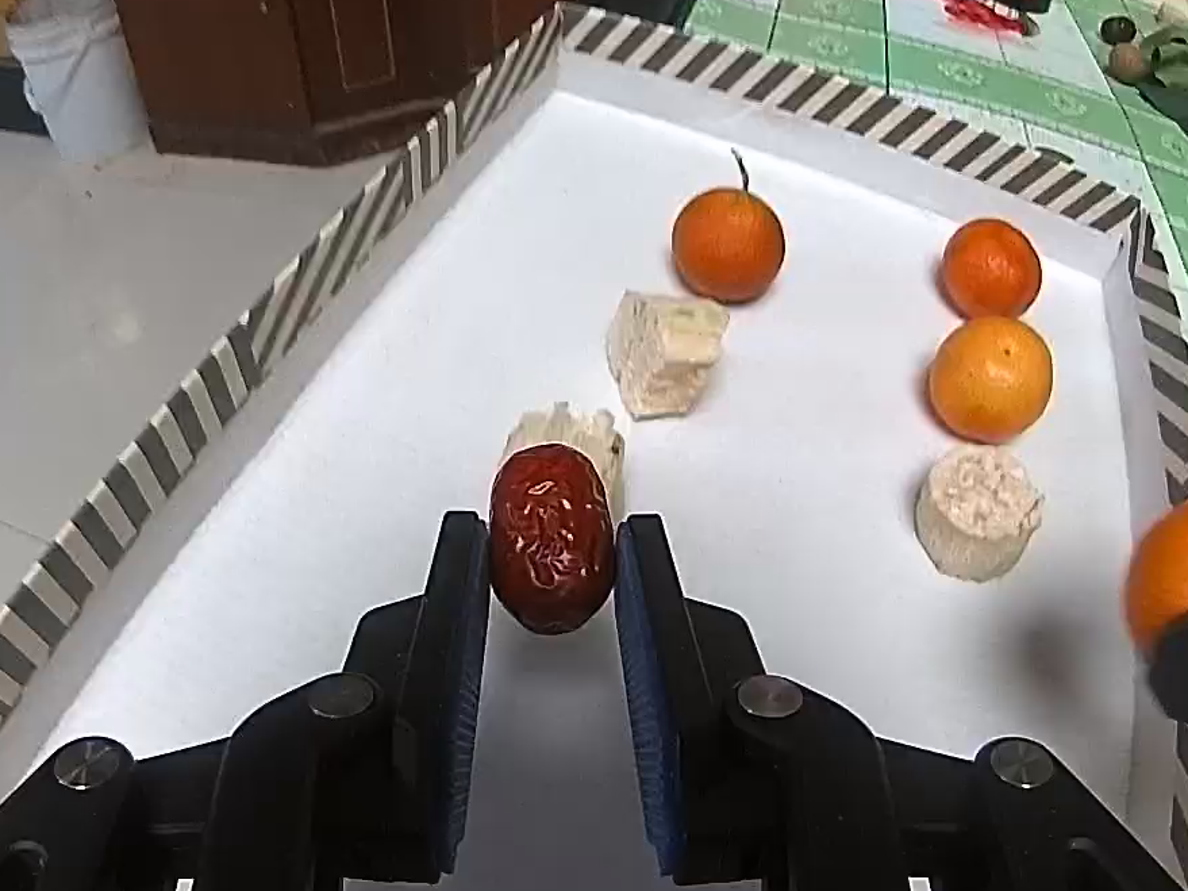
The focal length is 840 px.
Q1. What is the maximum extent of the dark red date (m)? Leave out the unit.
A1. 0.028

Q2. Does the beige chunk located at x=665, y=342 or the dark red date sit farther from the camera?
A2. beige chunk

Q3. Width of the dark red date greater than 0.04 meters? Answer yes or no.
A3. No

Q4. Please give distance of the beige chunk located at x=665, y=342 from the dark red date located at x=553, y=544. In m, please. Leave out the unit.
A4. 0.079

